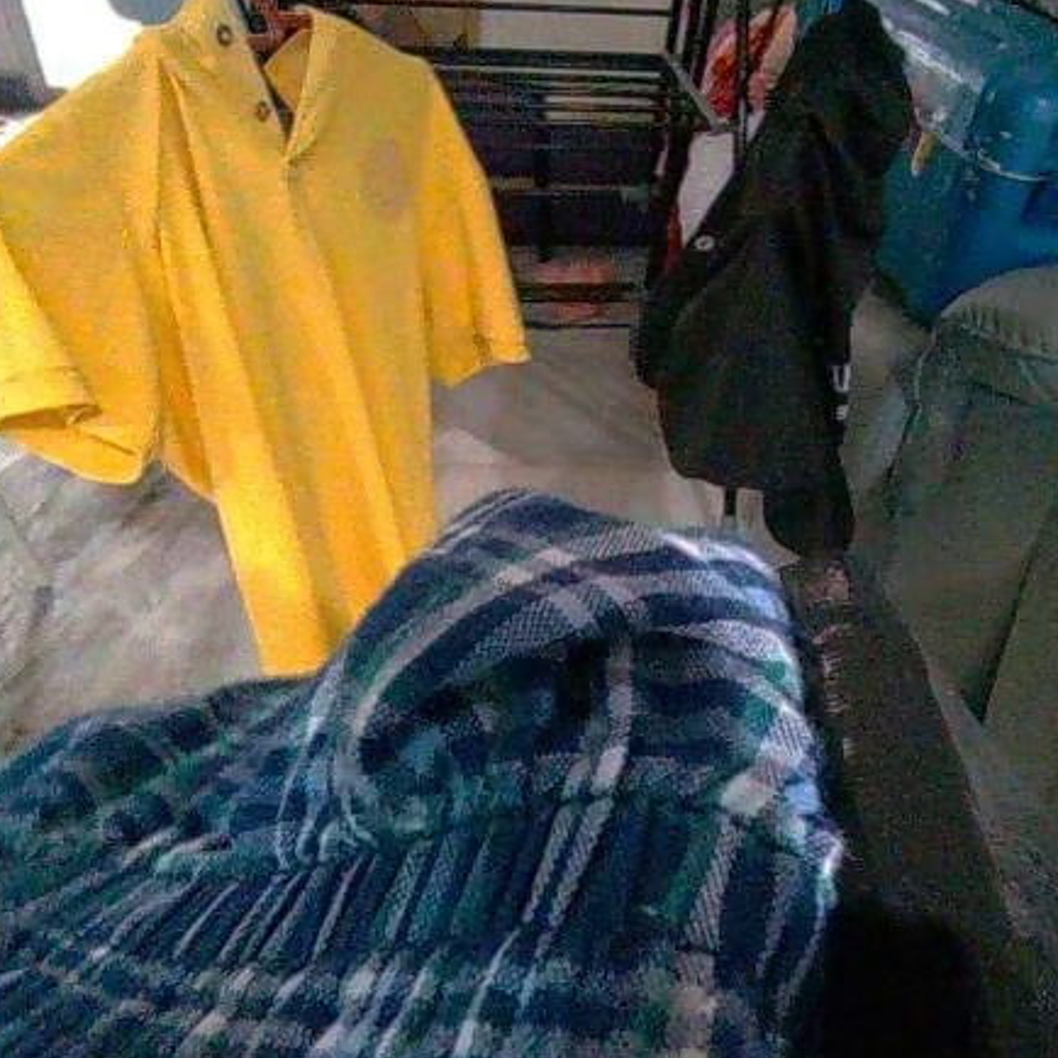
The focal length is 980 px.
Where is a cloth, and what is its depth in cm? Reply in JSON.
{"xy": [232, 298], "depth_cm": 62.0}
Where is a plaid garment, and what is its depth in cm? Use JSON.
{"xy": [481, 883], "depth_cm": 6.7}
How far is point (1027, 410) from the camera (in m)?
0.76
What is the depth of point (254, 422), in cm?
65.1
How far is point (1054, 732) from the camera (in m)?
0.71
